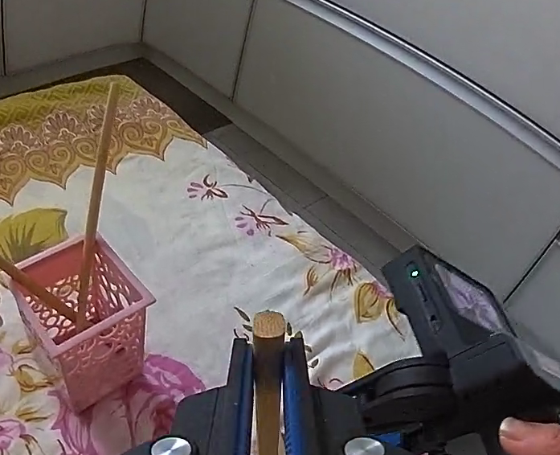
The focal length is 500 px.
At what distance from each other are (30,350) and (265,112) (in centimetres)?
81.4

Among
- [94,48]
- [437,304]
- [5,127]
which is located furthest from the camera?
[94,48]

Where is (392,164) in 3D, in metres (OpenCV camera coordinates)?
(0.207, -0.116, 0.895)

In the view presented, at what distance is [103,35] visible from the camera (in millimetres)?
1173

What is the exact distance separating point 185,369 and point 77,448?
11.0 centimetres

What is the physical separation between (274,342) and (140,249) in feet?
1.21

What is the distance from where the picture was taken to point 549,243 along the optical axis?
0.73m

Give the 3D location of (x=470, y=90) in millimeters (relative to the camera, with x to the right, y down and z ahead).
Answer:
(304, -219, 731)

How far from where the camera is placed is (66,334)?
1.056 ft

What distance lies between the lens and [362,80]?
86.5 cm

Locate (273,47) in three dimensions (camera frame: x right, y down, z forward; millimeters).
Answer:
(-12, -371, 975)

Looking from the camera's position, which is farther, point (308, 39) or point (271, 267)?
point (308, 39)

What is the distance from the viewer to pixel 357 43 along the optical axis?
0.84 metres

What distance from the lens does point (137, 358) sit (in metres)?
0.35

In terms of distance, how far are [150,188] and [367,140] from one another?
0.51 meters

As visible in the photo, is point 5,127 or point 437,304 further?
point 5,127

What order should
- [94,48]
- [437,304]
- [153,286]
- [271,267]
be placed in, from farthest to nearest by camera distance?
1. [94,48]
2. [271,267]
3. [153,286]
4. [437,304]

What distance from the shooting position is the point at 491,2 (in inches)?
25.27

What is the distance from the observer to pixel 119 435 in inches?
12.94

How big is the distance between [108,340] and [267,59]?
824 millimetres

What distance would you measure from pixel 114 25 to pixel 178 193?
2.874 ft

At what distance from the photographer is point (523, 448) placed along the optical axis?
0.585ft

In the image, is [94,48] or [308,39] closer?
[308,39]
